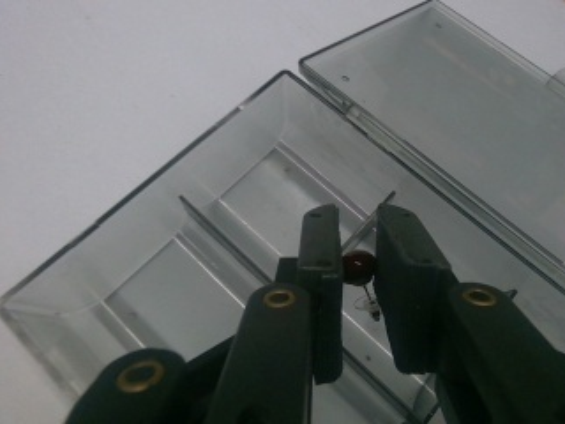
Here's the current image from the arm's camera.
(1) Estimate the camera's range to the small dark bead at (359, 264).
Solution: 9.0 cm
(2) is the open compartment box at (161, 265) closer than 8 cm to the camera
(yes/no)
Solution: no
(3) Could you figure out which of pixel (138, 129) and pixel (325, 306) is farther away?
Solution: pixel (138, 129)
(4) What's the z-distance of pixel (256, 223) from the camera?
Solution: 16.9 cm
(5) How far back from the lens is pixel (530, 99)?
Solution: 19.1 cm
